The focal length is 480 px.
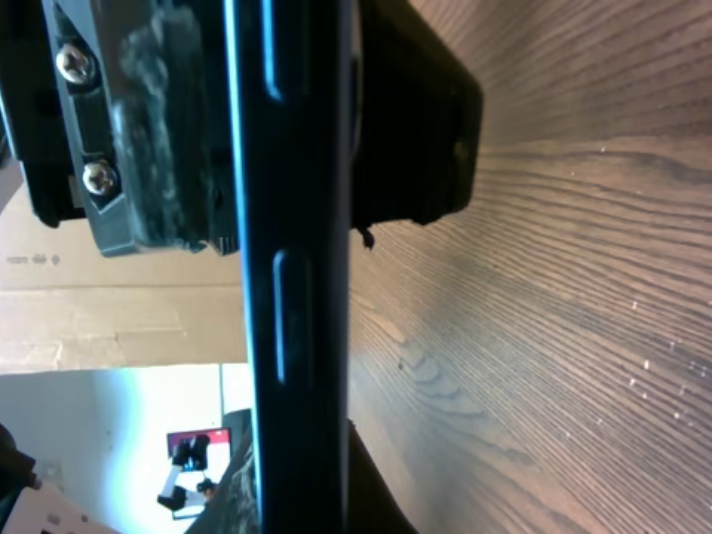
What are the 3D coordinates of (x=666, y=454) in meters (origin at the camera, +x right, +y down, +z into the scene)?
(0.114, 0.069, 0.185)

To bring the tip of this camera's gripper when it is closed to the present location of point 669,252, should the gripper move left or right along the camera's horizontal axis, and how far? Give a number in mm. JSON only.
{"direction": "right", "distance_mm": 120}

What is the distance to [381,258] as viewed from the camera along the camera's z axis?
19.43 inches

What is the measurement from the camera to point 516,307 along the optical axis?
27.3 centimetres

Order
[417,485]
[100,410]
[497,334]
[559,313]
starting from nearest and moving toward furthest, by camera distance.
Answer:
[559,313], [497,334], [417,485], [100,410]

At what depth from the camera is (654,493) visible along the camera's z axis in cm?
19.1

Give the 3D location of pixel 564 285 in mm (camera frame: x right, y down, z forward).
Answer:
(98, 9, 235)

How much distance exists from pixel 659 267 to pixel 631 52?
0.08 m

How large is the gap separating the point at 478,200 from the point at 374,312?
0.789 feet

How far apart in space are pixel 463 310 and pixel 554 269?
0.324 feet

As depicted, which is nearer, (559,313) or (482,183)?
(559,313)

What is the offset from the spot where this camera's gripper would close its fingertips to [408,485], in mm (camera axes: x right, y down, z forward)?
(54, 165, 348)

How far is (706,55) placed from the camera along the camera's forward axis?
0.17m

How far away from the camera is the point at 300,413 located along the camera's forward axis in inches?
2.12

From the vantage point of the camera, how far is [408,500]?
44.5 cm

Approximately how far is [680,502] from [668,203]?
10.8cm

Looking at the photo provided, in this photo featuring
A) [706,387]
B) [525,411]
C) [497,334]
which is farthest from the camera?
[497,334]

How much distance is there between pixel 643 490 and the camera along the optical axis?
196mm

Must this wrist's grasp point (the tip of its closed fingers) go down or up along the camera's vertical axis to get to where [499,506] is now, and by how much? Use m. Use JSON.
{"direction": "down", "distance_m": 0.111}

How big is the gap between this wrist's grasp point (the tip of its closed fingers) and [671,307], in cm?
15.0

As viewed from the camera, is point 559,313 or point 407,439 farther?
point 407,439

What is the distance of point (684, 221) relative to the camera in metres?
0.17

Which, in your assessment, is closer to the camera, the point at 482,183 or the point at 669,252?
the point at 669,252

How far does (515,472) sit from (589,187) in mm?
165

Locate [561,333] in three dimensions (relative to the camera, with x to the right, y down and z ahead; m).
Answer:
(0.098, 0.032, 0.239)

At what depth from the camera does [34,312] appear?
879 millimetres

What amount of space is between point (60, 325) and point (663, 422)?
990 mm
